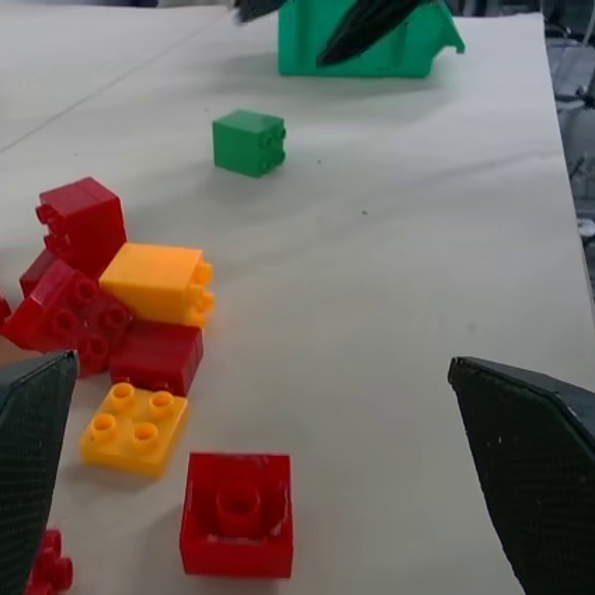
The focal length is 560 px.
* **depth at the green block located at (249, 139):** 344mm
* **required jaw opening for the green block located at (249, 139):** 45mm
